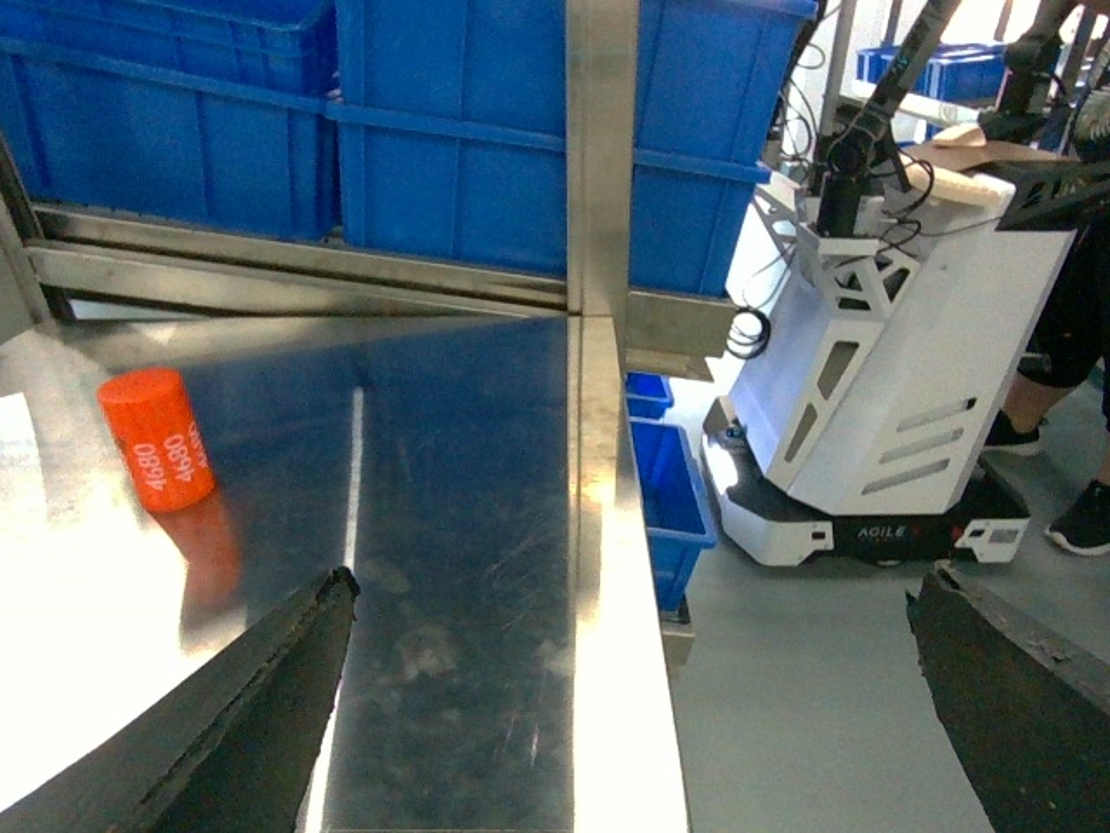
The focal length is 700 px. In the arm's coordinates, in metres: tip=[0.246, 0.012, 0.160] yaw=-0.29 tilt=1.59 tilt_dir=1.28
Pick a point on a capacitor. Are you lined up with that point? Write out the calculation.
Capacitor: at (144, 403)
Spot straight below the gripper: below the picture
Gap right in the picture ≈ -0.266 m
Gap up in the picture ≈ 0.293 m
Picture right, in the arm's axes = (cos(yaw), sin(yaw)) = (cos(-0.29), sin(-0.29)) = (0.958, -0.286)
Picture up, in the arm's axes = (-sin(yaw), cos(yaw)) = (0.286, 0.958)
Move = gap right * picture right + gap up * picture up = -0.266 * (0.958, -0.286) + 0.293 * (0.286, 0.958) = (-0.171, 0.357) m
New position = tip + move = (0.246, 0.012) + (-0.171, 0.357) = (0.075, 0.369) m
Distance to move = sqrt((-0.171)^2 + 0.357^2) = 0.396 m
Lined up (within 0.02 m)? 0.396 >= 0.02, so no
